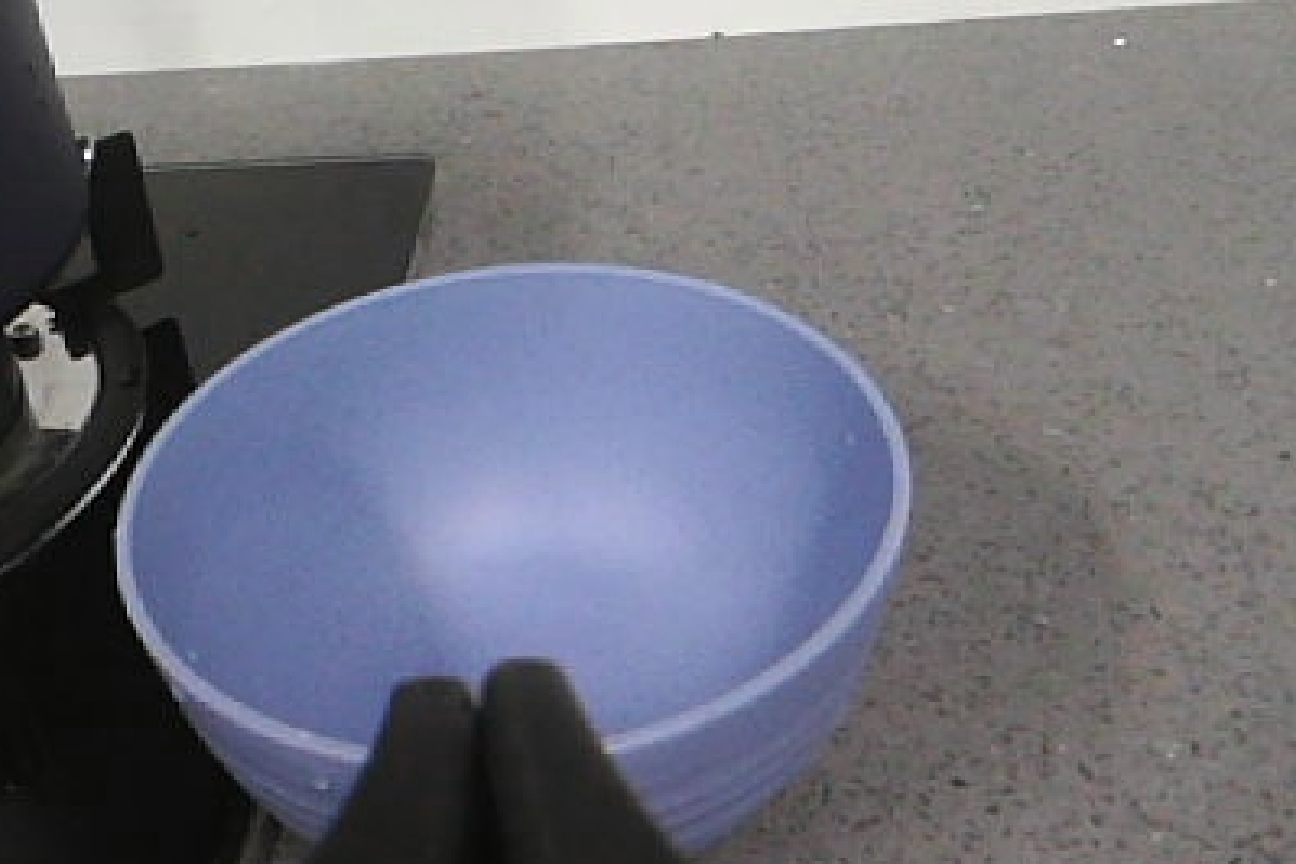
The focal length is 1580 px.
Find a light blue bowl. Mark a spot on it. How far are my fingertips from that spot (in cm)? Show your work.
Where the fingertips would meet: at (492, 787), depth ≈ 11.7 cm
Light blue bowl: at (612, 472), depth ≈ 38.9 cm
Forward = object depth - fingertip depth = 38.9 - 11.7 = 27.2 cm
Right of the fingertips ≈ 3.1 cm
Down from the fingertips ≈ -0.3 cm
Total distance = √(forward² + right² + down²) = √(27.2² + 3.1² + (-0.3)²) = 27.4 cm
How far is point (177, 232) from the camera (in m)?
0.541
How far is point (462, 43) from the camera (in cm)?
66.1
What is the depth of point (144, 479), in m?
0.312
